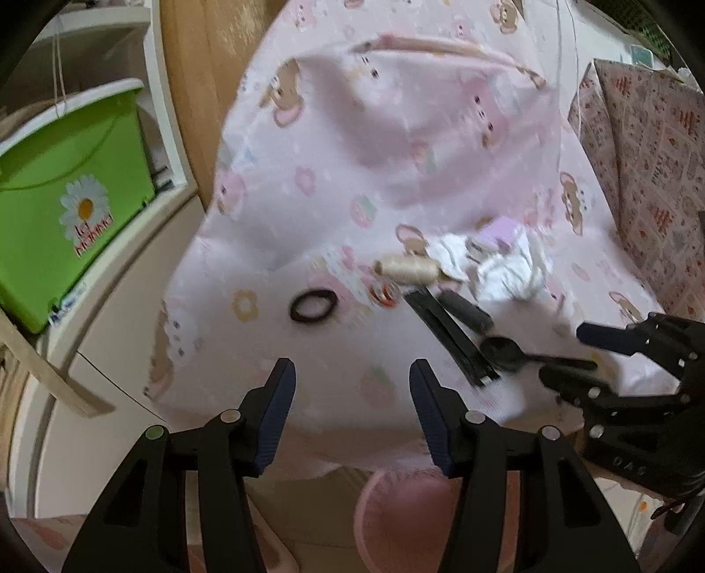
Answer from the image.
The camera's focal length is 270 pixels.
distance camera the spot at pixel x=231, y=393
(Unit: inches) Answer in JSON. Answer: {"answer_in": 6.6}
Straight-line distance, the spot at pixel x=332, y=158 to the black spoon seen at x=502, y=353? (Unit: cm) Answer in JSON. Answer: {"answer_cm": 21.8}
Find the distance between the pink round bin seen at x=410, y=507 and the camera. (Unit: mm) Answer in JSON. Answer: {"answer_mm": 393}
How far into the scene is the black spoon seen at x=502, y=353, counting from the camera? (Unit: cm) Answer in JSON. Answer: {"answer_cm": 16.6}
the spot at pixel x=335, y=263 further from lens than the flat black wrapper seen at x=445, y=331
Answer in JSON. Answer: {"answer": true}
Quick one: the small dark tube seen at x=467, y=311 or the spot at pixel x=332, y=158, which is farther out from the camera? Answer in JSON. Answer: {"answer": "spot at pixel x=332, y=158"}
